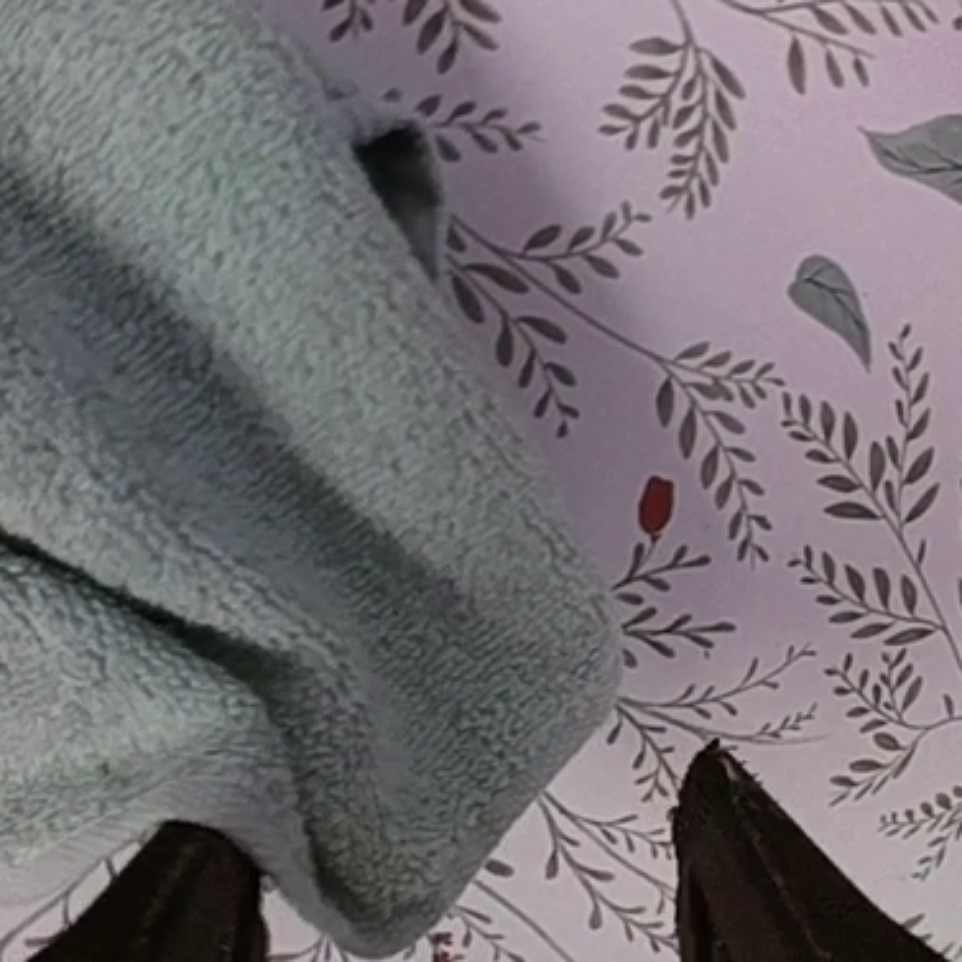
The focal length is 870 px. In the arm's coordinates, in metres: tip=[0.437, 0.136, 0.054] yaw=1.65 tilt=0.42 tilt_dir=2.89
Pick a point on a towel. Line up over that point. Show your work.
Towel: pixel (90, 501)
Where the gripper would land: (447, 715)
Offset right in the picture ≈ -0.044 m
Offset up in the picture ≈ 0.035 m
Picture right, in the arm's axes = (cos(yaw), sin(yaw)) = (cos(1.65), sin(1.65)) = (-0.079, 0.997)
Picture up, in the arm's axes = (-sin(yaw), cos(yaw)) = (-0.997, -0.079)
Move = offset right · picture right + offset up · picture up = -0.044 · (-0.079, 0.997) + 0.035 · (-0.997, -0.079) = (-0.031, -0.047) m
Target = tip + move = (0.437, 0.136) + (-0.031, -0.047) = (0.406, 0.089) m
Distance to move = √((-0.031)² + (-0.047)²) = 0.056 m
Already lined up (within 0.02 m)? 0.056 ≥ 0.02, so no
